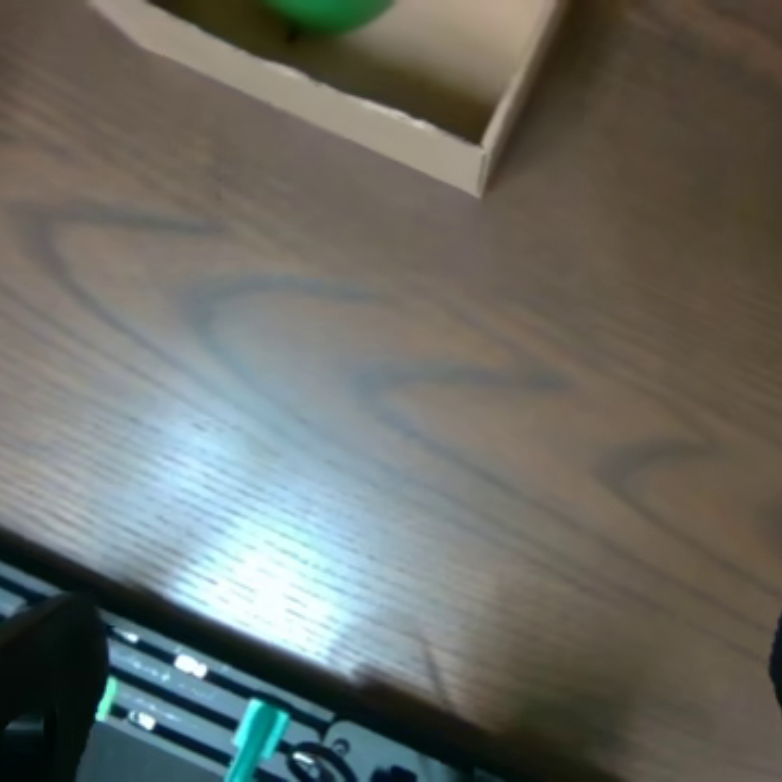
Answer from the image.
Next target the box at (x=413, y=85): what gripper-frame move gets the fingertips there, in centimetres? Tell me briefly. Estimate: 1.3 cm left, 6.3 cm up and 31.5 cm forward.
